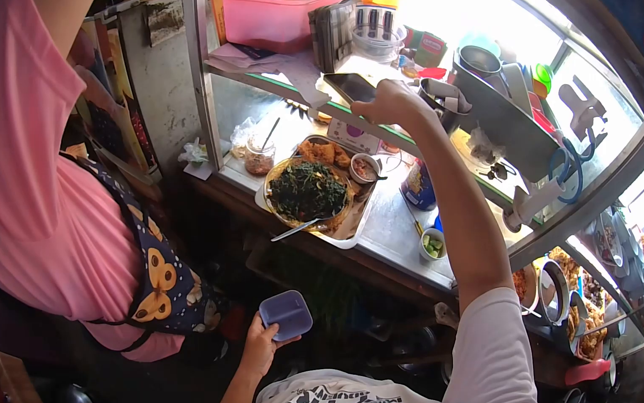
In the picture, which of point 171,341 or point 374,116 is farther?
point 171,341

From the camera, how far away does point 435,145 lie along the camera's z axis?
10.39 inches

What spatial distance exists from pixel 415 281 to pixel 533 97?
0.571 metres

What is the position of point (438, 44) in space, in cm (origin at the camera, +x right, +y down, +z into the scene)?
(29.4, -38.8, 51.2)

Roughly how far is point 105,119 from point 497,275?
0.920 metres

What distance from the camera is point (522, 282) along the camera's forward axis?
604 millimetres

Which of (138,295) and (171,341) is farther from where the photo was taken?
(171,341)

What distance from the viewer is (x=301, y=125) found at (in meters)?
0.869

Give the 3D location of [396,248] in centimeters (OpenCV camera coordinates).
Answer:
(20.3, 12.6, 67.9)

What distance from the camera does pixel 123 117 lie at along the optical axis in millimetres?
491

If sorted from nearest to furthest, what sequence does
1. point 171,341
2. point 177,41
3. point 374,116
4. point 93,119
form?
point 374,116 → point 171,341 → point 177,41 → point 93,119

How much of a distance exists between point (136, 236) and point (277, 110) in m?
0.684

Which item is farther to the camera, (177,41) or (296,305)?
(177,41)

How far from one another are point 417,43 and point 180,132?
745mm

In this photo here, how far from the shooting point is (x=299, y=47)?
44.1 centimetres

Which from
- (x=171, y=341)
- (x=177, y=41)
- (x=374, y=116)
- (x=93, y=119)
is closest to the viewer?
(x=374, y=116)

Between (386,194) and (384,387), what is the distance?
540 millimetres

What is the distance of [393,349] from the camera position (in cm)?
110.3

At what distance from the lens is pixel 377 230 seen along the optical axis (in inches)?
27.57

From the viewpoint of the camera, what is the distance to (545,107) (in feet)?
1.407

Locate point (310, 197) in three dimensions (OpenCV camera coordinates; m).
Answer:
(-0.028, -0.010, 0.631)

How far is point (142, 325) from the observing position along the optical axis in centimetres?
36.4

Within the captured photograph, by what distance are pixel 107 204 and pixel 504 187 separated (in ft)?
2.155
